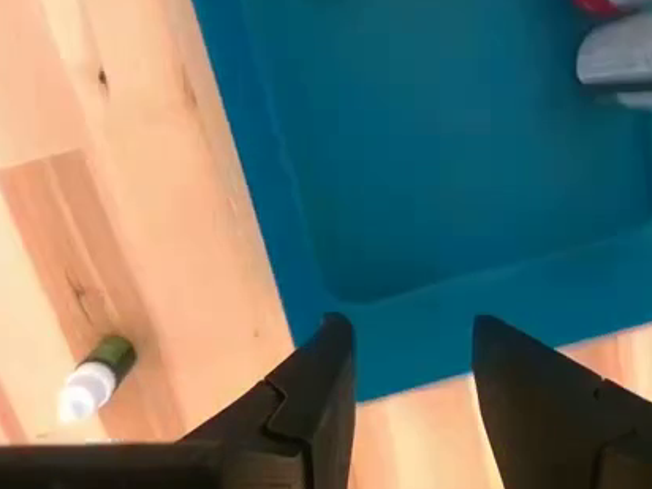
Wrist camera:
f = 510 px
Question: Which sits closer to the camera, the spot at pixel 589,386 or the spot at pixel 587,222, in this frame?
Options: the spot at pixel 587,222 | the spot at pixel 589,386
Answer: the spot at pixel 589,386

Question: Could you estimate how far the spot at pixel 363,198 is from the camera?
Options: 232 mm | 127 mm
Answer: 232 mm

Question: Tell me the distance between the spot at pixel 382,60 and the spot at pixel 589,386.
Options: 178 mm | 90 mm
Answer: 178 mm

